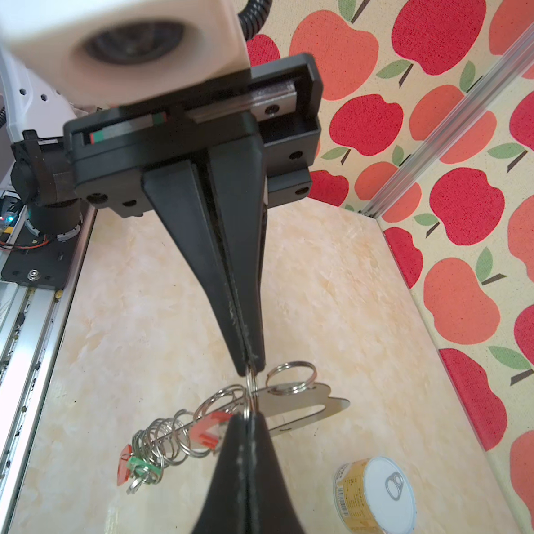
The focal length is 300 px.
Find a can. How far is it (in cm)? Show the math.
Position in the image: (374, 497)
Edges: (334, 497), (414, 497)
Size in the image = 414 - 334 = 80 px
Actual size ≈ 9.5 cm
Depth = focal length × actual size / size in the image = 300 × 9.5 / 80 = 35.6 cm
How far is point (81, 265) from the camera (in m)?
0.432
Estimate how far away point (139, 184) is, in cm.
12.1
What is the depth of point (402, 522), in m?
0.347
